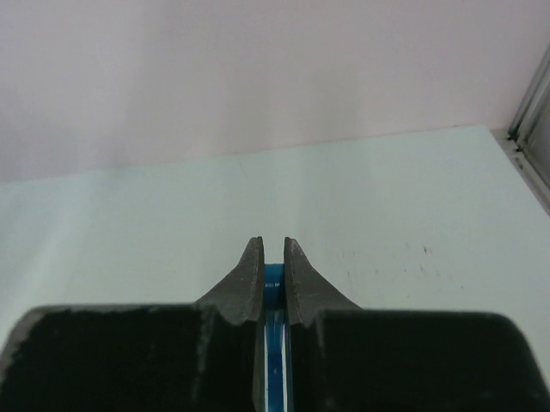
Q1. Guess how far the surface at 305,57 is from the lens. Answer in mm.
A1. Roughly 486 mm.

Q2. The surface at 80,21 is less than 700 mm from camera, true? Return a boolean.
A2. True

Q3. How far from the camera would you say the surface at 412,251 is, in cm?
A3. About 44 cm.

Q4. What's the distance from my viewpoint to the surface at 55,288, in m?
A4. About 0.48 m.

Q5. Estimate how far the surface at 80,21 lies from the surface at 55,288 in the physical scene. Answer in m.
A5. About 0.37 m, straight-line.

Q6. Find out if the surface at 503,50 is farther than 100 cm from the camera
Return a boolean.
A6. False

